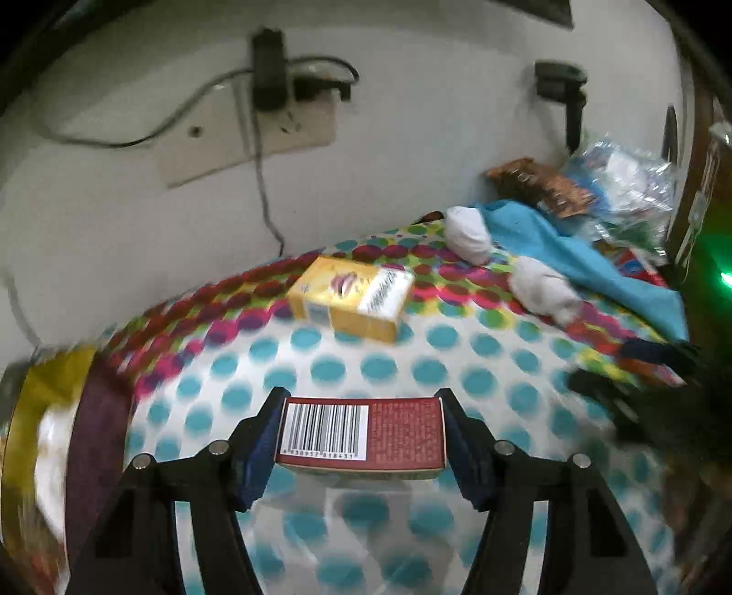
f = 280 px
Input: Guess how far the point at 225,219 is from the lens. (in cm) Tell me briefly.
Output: The point at 225,219 is at a depth of 24.7 centimetres.
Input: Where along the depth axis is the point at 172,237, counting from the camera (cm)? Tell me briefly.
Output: The depth of the point at 172,237 is 23.2 centimetres.
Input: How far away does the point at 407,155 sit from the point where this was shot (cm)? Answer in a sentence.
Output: The estimated depth of the point at 407,155 from the camera is 28.0 centimetres.
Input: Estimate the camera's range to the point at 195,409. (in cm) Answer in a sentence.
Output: The point at 195,409 has a depth from the camera of 17.0 centimetres.
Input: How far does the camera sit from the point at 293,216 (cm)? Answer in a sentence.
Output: The camera is separated from the point at 293,216 by 27.8 centimetres.
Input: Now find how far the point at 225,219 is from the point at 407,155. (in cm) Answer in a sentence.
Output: The real-world distance between the point at 407,155 and the point at 225,219 is approximately 21.0 centimetres.
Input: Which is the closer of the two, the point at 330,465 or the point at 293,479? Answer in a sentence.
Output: Between the point at 293,479 and the point at 330,465, the nearer to the camera turns out to be the point at 330,465.
